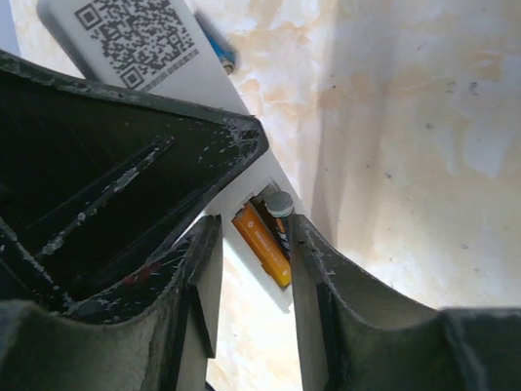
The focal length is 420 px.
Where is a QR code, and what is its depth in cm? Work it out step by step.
Location: (129, 19)
Edges: (104, 56), (174, 9)
Size in pixels = sqrt((174 - 104)^2 + (56 - 9)^2) = 84 px
Real size ≈ 2.4 cm
Depth = focal length * real size / size in pixels = 420 * 2.4 / 84 = 12.0 cm
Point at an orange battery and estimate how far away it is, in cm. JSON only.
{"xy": [246, 220], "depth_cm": 15.8}
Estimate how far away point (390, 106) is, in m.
0.153
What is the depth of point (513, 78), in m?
0.120
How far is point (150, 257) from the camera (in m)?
0.118
